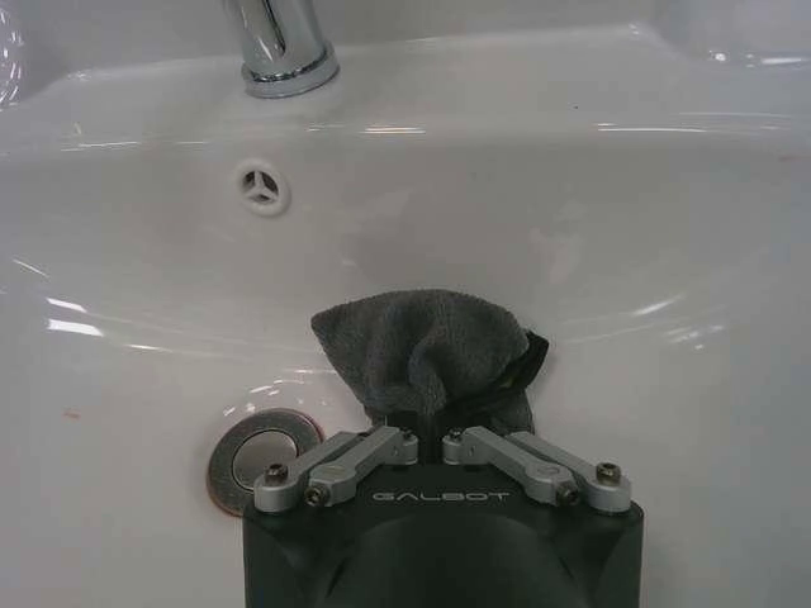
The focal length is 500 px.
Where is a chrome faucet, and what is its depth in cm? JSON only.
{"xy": [280, 44], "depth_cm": 23.6}
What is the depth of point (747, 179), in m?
0.18
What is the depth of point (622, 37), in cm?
23.9
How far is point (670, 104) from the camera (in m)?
0.20
